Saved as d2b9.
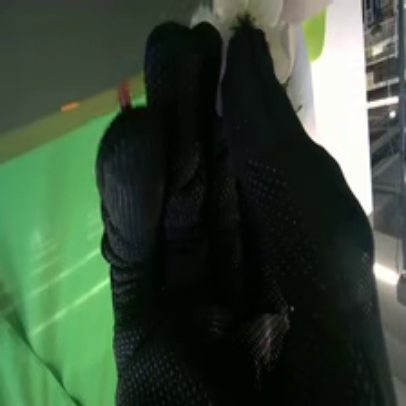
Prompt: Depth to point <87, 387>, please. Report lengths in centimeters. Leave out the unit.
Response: 113.4

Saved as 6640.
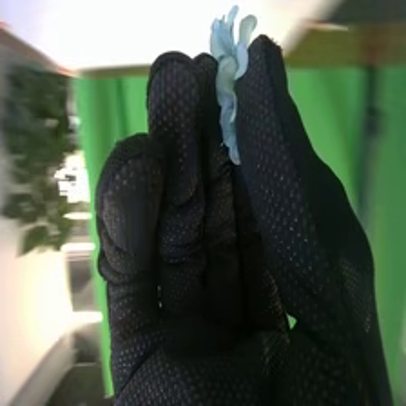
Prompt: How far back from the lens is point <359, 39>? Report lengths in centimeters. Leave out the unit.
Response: 23.4

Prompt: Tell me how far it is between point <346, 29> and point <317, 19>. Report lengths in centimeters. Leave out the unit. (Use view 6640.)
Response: 4.7

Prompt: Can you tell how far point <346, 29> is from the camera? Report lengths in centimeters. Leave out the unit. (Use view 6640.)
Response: 21.4

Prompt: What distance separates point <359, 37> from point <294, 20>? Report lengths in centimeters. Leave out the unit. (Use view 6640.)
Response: 9.1

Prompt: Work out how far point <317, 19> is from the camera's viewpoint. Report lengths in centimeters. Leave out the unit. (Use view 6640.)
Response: 19.4

